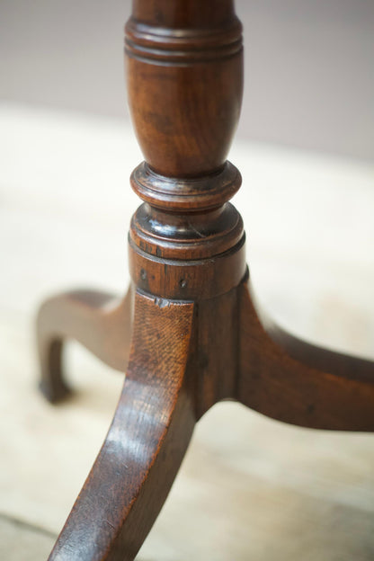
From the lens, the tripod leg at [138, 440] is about 64.8 cm away.
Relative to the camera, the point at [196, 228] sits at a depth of 63.0 cm.
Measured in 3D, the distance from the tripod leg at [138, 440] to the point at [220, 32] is 25.6 cm.
